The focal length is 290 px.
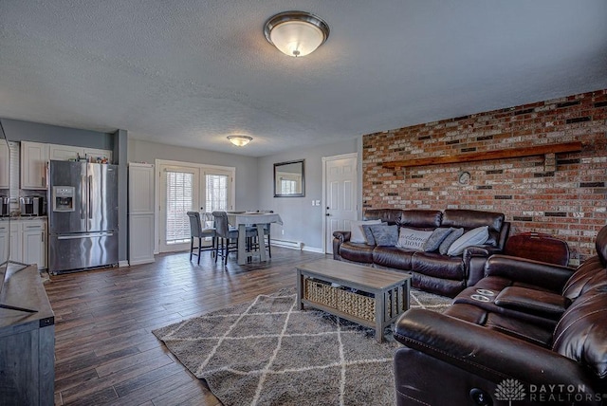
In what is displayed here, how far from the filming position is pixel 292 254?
20.3ft

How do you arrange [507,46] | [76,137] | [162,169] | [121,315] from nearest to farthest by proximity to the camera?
1. [507,46]
2. [121,315]
3. [76,137]
4. [162,169]

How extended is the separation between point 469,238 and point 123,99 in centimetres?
455

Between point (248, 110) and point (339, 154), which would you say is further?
point (339, 154)

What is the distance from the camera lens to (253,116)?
4305 mm

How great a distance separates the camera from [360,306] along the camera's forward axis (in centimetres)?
255

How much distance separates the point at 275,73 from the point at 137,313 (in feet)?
9.21

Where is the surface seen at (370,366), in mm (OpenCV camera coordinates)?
(467, 1143, 2023)

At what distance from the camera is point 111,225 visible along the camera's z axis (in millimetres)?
4988

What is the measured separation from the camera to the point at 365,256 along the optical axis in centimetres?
418

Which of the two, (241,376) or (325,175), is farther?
(325,175)

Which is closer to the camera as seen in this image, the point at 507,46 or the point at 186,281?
the point at 507,46

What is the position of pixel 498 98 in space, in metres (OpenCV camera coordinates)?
(2.39, -1.28, 3.55)

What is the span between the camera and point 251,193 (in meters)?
8.05

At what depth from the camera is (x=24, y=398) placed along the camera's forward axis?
1.24m

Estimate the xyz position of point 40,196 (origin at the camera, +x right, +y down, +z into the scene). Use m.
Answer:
(-4.32, -0.10, 4.75)

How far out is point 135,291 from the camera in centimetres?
366

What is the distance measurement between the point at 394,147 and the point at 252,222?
283cm

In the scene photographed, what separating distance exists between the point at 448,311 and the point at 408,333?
905 millimetres

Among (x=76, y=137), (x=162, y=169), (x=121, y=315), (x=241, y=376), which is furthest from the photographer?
(x=162, y=169)

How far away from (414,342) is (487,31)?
2.30 metres

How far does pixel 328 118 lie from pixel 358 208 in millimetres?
2004

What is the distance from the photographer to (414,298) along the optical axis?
339 centimetres
